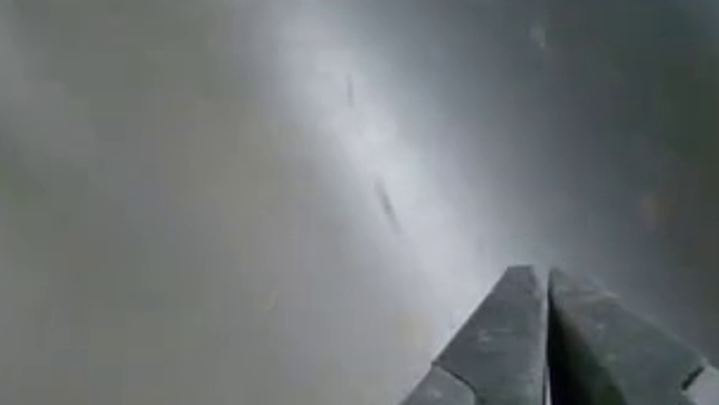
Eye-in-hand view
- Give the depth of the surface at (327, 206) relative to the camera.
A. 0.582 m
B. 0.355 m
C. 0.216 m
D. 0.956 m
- C
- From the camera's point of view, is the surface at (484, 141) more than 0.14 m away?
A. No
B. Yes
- B
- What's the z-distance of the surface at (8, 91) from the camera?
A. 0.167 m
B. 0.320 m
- B
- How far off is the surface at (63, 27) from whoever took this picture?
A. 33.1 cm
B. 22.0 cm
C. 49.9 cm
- A
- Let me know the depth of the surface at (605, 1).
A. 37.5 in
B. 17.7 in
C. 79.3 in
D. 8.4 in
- D
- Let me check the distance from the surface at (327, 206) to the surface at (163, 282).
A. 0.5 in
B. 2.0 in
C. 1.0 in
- B
